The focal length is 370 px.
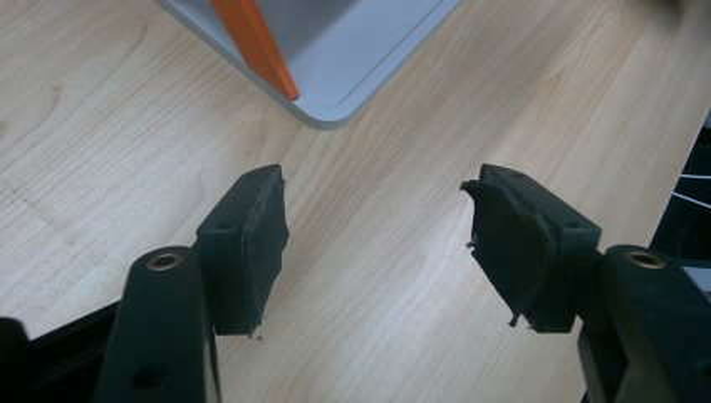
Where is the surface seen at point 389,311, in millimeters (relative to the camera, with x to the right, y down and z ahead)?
(20, 63, 209)

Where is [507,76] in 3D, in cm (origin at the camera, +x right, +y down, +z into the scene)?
(11.5, -9.5, 27.5)

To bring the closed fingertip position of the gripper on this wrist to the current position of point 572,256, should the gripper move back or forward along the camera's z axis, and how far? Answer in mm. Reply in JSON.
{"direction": "back", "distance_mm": 35}

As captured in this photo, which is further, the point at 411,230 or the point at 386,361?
the point at 411,230

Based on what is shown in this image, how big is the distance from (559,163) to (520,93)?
0.06 m

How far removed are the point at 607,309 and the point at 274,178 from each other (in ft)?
0.28

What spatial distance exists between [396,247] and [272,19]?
0.17 m

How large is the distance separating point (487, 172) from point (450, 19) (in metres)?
0.22

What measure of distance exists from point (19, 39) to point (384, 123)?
8.79 inches

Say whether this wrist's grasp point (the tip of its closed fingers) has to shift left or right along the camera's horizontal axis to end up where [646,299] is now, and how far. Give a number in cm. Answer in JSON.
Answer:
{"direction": "right", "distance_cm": 3.9}

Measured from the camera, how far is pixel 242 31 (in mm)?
195

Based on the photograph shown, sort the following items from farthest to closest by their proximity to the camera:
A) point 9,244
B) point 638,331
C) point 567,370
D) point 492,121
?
1. point 492,121
2. point 567,370
3. point 9,244
4. point 638,331

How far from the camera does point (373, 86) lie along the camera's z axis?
0.24 metres

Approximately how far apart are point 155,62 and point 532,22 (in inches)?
11.25

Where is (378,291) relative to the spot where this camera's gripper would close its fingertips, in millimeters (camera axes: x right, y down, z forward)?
(3, 50, 100)

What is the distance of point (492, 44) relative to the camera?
0.28 meters

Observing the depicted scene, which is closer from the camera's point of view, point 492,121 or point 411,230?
point 411,230

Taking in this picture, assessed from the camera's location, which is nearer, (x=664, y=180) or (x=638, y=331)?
(x=638, y=331)

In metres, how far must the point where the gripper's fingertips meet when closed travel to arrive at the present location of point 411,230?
0.12

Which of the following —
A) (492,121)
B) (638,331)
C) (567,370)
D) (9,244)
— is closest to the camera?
(638,331)

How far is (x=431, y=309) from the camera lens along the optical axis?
0.21m

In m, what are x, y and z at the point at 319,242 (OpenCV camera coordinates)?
(-0.021, 0.024, 0.213)

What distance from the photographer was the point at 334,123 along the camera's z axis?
22.8 centimetres

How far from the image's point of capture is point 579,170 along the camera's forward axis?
26.3 centimetres

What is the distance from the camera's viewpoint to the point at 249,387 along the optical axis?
0.18 m

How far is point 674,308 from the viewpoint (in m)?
0.06

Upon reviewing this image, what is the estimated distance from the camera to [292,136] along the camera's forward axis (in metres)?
0.23
